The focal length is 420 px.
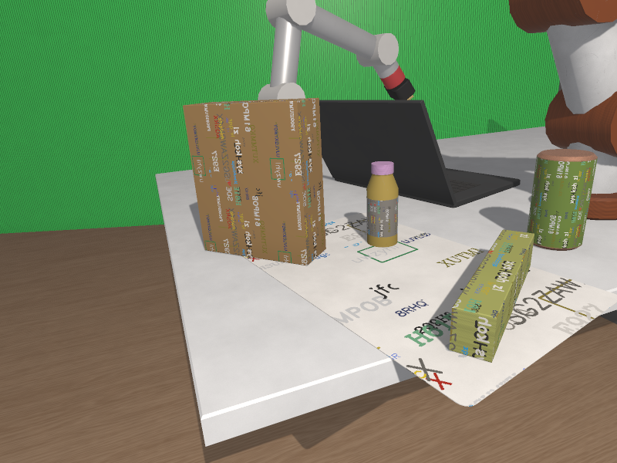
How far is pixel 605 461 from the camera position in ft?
3.438

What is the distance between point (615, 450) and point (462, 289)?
1010mm

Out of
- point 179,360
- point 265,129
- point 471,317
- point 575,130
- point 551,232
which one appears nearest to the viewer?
point 471,317

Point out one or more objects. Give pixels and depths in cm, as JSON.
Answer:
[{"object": "laptop", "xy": [399, 143], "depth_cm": 71.8}, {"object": "bottle", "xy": [382, 205], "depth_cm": 56.5}, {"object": "box", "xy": [490, 296], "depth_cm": 35.8}]

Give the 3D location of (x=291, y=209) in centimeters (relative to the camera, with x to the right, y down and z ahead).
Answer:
(-2.2, -2.8, 52.3)

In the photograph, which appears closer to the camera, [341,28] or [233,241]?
[233,241]

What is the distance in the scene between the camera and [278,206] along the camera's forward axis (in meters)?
0.530

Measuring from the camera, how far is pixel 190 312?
0.447 meters

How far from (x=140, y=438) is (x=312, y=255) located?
3.250 ft

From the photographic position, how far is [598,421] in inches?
45.90

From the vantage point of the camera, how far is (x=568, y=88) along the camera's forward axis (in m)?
0.618

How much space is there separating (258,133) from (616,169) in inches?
21.47

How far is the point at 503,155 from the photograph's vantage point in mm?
1157

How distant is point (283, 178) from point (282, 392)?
267mm

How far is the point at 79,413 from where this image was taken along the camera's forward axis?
4.295ft

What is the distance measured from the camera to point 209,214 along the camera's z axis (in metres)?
0.586

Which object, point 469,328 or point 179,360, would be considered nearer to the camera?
point 469,328

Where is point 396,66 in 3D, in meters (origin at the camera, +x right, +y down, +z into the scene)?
(0.247, -0.465, 1.179)
